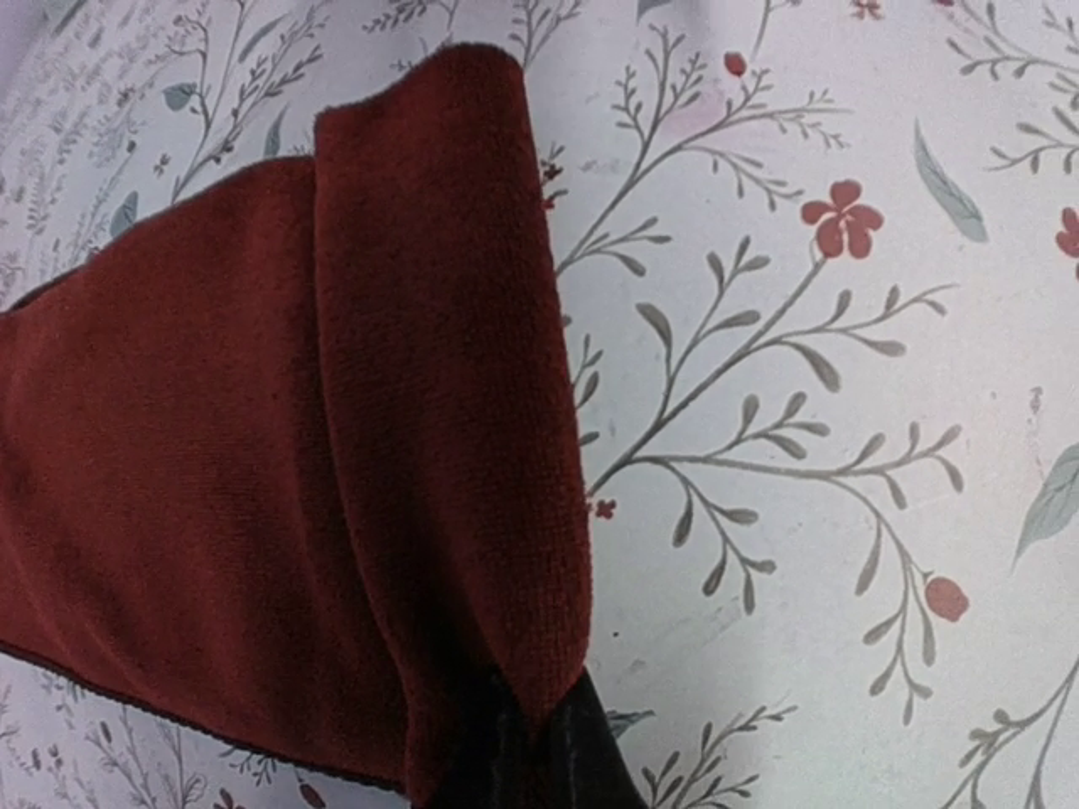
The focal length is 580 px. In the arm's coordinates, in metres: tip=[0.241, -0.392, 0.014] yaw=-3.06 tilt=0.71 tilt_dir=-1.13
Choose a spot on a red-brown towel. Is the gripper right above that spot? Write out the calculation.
Red-brown towel: at (294, 504)
Going straight down, the gripper lands at: (536, 686)
Error right in the picture ~ -0.051 m
Error up in the picture ~ 0.032 m
Picture right, in the arm's axes = (cos(yaw), sin(yaw)) = (cos(-3.06), sin(-3.06)) = (-0.997, -0.082)
Picture up, in the arm's axes = (-sin(yaw), cos(yaw)) = (0.082, -0.997)
Move = error right * picture right + error up * picture up = -0.051 * (-0.997, -0.082) + 0.032 * (0.082, -0.997) = (0.053, -0.028) m
New position = tip + move = (0.241, -0.392) + (0.053, -0.028) = (0.294, -0.420) m
Length of the move = sqrt(0.053**2 + (-0.028)**2) = 0.060 m
Lined up (within 0.02 m)? 0.060 >= 0.02, so no
